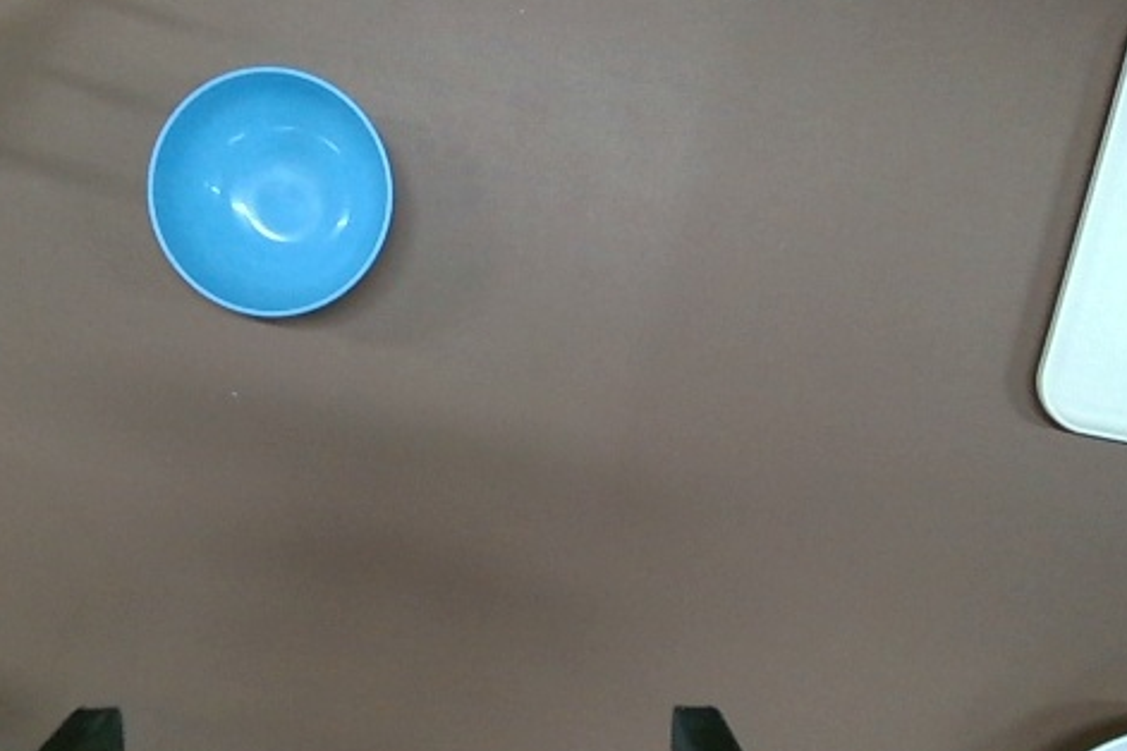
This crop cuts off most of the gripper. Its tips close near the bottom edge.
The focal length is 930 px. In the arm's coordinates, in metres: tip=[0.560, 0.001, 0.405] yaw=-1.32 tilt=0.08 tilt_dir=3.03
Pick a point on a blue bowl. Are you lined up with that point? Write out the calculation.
Blue bowl: at (269, 168)
Spot straight below the gripper: (462, 367)
Gap right in the picture: about -0.109 m
Gap up in the picture: about 0.121 m
Picture right, in the arm's axes = (cos(yaw), sin(yaw)) = (cos(-1.32), sin(-1.32)) = (0.248, -0.969)
Picture up, in the arm's axes = (-sin(yaw), cos(yaw)) = (0.969, 0.248)
Move = gap right * picture right + gap up * picture up = -0.109 * (0.248, -0.969) + 0.121 * (0.969, 0.248) = (0.090, 0.136) m
Goal = tip + move = (0.560, 0.001) + (0.090, 0.136) = (0.650, 0.137) m
Distance to move = sqrt(0.090^2 + 0.136^2) = 0.163 m
Lined up (within 0.02 m)? 0.163 >= 0.02, so no
